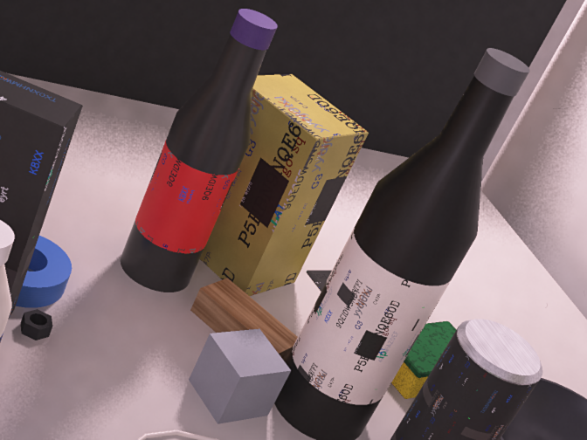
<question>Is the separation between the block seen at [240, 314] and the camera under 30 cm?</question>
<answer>No.</answer>
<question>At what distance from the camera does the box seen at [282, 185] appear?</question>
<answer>About 80 cm from the camera.</answer>
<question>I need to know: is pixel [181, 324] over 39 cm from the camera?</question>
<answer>Yes.</answer>
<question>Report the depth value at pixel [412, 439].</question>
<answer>About 72 cm from the camera.</answer>
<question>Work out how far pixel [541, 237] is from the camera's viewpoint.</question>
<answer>Close to 123 cm.</answer>
